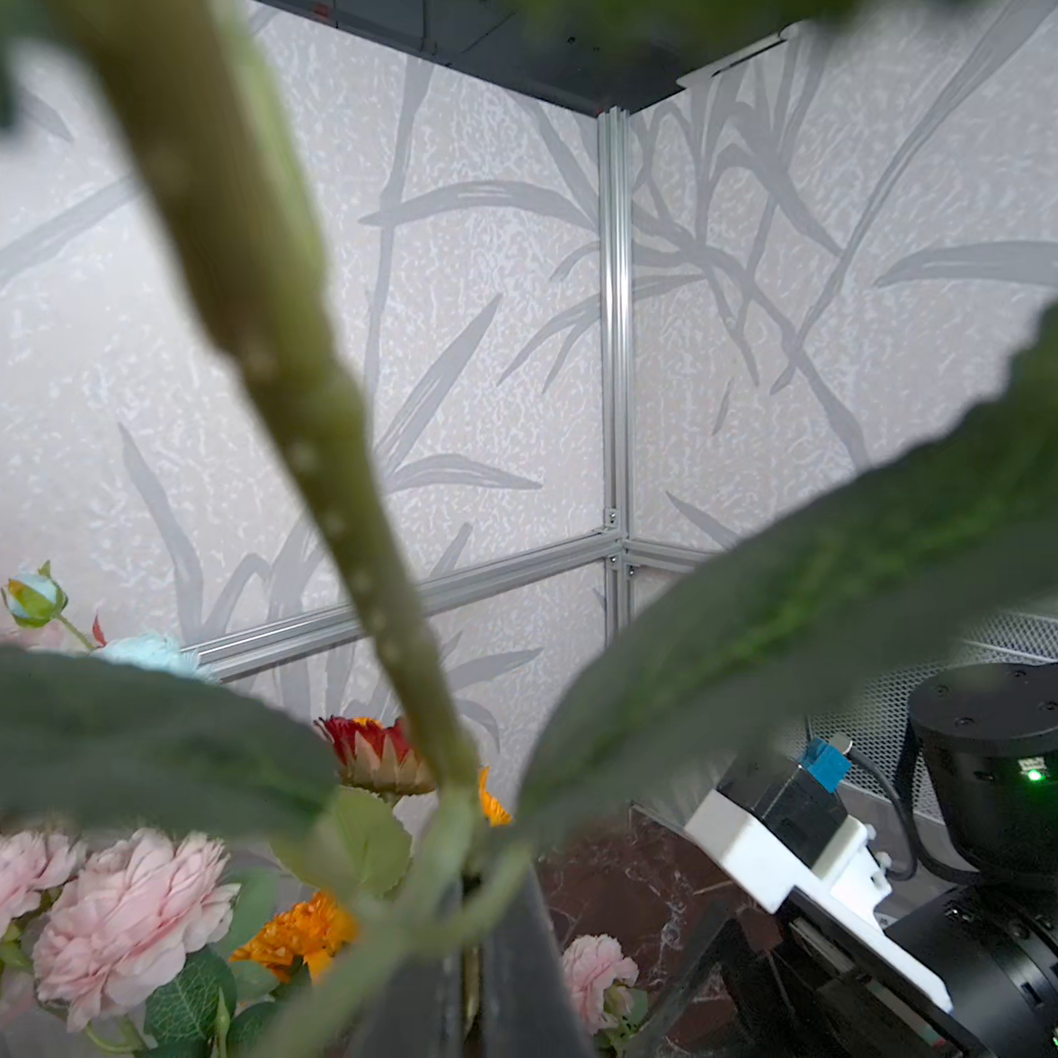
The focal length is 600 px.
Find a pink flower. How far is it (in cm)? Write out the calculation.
Pixel: (146, 906)
Edge pixels: (86, 867), (176, 974)
Span in the image = sqrt((176 - 86)^2 + (974 - 867)^2) = 140 px
Physical span ≈ 5.7 cm
Depth = focal length * physical span / span in the image = 600 * 5.7 / 140 = 24.4 cm
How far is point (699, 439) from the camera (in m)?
0.835
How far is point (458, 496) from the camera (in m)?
0.769
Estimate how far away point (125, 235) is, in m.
0.513
